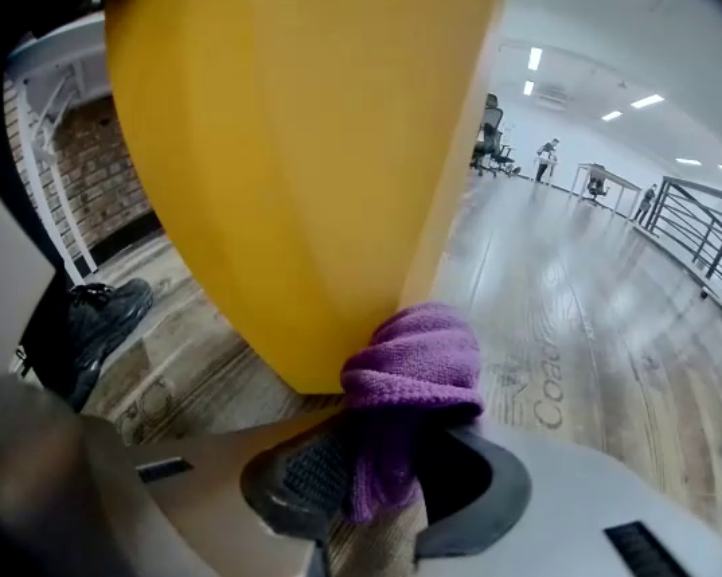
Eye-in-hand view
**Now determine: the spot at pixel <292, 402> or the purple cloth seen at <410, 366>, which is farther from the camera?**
the spot at pixel <292, 402>

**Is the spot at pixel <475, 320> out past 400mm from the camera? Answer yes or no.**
no

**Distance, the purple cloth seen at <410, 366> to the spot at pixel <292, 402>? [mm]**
142mm

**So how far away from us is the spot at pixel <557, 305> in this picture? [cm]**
24.9cm

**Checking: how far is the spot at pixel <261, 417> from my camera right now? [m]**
0.158m

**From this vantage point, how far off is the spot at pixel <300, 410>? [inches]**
6.4in

